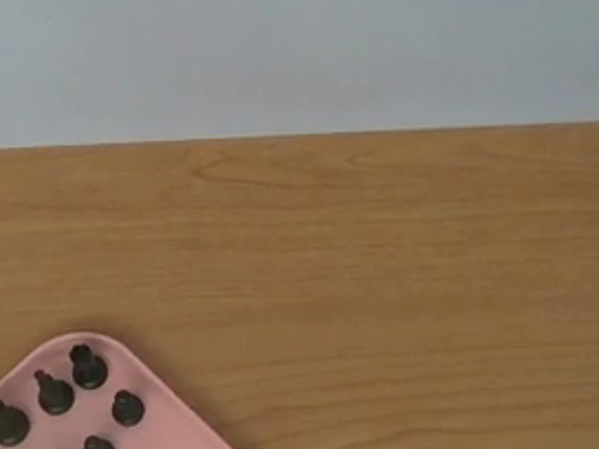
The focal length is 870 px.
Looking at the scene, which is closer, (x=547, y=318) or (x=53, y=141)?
(x=547, y=318)

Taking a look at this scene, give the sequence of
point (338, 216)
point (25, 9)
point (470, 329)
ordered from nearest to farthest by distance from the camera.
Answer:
1. point (25, 9)
2. point (470, 329)
3. point (338, 216)

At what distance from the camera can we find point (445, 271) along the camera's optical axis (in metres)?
0.453

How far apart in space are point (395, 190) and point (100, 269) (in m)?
0.163

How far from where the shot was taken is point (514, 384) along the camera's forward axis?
423 millimetres

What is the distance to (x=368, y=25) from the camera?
0.428 m

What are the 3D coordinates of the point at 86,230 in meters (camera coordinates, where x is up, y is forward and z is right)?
(-0.003, 0.461, -0.116)

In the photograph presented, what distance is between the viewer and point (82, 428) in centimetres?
40.0

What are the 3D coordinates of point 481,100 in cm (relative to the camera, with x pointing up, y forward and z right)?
(6.5, 48.2, 9.3)

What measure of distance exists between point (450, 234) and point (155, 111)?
169mm

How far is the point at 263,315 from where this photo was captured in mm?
437

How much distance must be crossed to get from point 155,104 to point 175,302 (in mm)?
109

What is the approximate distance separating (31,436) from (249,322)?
12.2 cm

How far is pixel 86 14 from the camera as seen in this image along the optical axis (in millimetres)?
405

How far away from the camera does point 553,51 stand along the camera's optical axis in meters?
0.454

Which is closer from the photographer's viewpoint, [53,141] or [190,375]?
[190,375]

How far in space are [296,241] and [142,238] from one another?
0.269 feet

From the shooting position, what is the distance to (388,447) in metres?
0.405

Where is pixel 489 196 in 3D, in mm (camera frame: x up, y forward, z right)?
(13, 477, 98)

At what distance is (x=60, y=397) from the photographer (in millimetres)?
400

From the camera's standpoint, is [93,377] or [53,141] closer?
[93,377]

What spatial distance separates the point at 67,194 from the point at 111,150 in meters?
0.037

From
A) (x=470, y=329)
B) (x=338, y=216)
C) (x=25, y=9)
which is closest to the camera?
(x=25, y=9)
